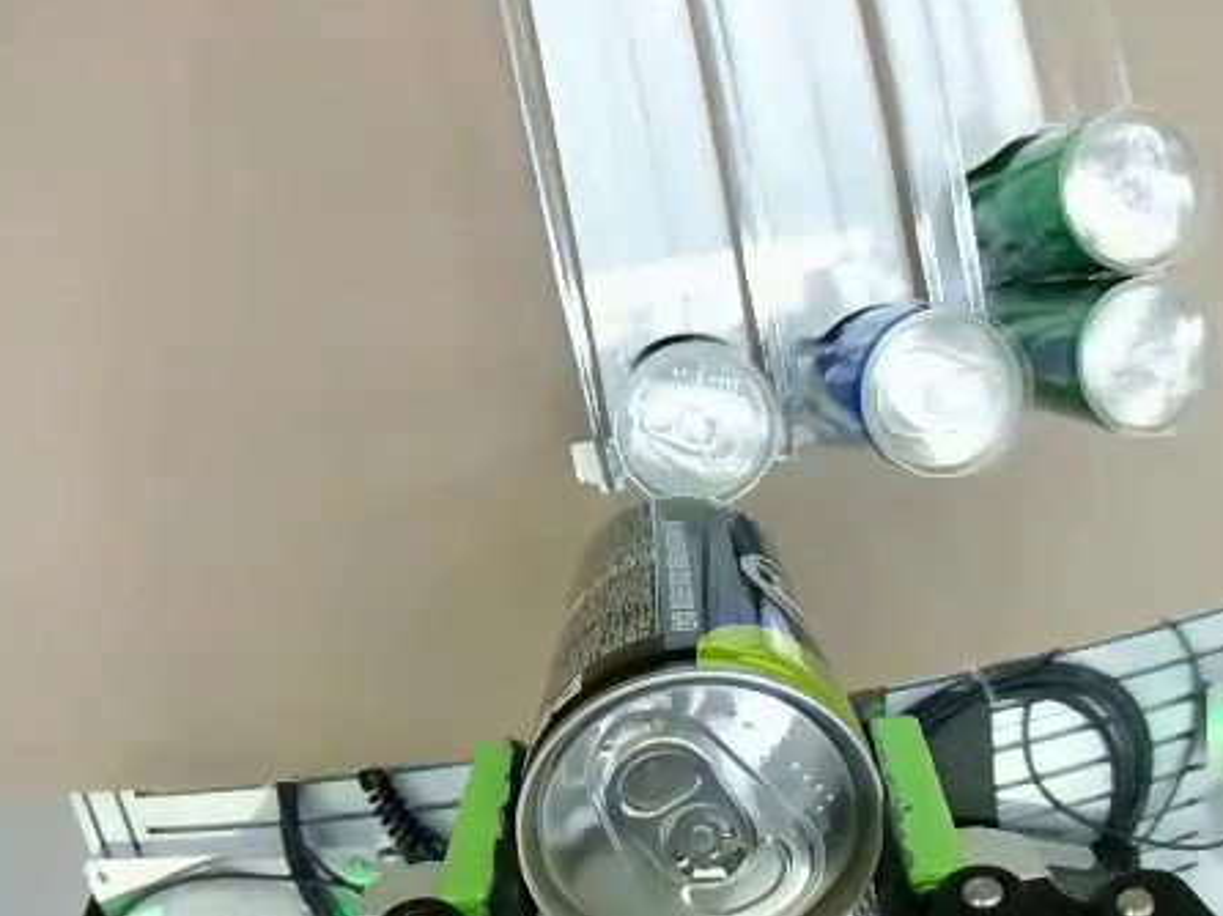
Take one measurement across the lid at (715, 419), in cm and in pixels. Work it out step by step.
Real size ~ 5.0 cm
Edge pixels: (615, 419), (777, 419)
Size in the image = 777 - 615 = 162 px
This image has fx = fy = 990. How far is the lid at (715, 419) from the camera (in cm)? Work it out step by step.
Distance = focal length * real size / size in the image = 990 * 5.0 / 162 = 30.6 cm
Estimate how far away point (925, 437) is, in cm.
29.0
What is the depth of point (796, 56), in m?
0.393
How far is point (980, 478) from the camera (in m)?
0.438
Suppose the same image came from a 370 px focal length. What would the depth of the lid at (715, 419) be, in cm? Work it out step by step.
Distance = focal length * real size / size in the image = 370 * 5.0 / 162 = 11.4 cm
